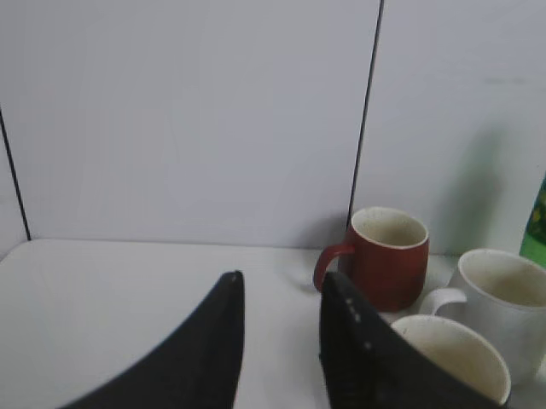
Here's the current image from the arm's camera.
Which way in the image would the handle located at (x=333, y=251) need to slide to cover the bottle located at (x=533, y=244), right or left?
right
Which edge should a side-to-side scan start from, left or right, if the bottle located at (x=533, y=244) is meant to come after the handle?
left
